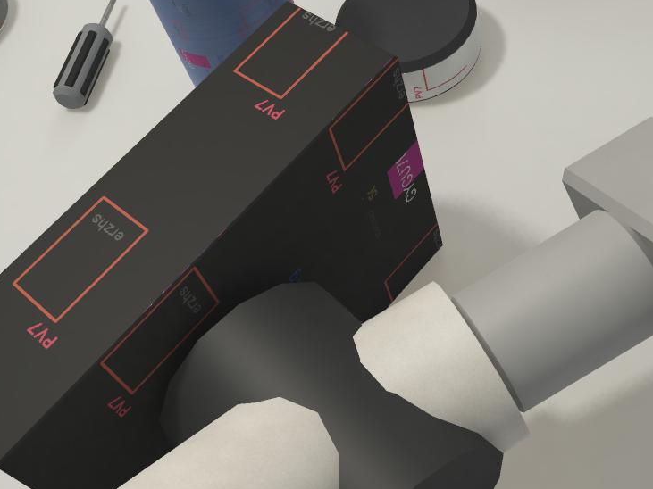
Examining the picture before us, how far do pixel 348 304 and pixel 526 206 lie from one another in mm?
119

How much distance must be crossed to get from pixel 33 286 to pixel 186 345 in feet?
0.206

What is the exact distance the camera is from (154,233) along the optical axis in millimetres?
364

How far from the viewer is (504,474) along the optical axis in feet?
1.431

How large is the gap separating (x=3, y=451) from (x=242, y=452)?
0.290ft

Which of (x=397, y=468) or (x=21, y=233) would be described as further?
(x=21, y=233)

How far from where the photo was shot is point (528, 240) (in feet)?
1.631

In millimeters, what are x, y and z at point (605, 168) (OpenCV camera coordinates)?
(116, -32, 391)

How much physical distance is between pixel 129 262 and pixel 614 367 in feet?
0.777

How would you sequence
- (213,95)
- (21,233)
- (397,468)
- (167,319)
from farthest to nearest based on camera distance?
(21,233) → (213,95) → (167,319) → (397,468)

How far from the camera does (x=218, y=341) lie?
14.08 inches

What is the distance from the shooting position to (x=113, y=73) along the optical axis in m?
0.636

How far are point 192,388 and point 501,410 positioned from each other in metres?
0.115

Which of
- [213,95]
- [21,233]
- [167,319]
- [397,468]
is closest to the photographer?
[397,468]

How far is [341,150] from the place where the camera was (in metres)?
0.388

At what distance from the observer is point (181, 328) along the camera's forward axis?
1.205 feet

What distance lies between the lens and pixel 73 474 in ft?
1.189

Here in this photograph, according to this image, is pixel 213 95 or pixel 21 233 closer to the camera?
pixel 213 95

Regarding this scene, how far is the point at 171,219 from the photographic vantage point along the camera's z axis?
36.6 cm

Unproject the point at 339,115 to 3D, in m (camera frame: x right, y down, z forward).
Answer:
(0.005, -0.051, 0.375)

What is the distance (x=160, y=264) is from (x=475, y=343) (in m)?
0.121

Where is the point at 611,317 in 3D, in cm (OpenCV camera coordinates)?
(10.5, 2.7, 34.7)
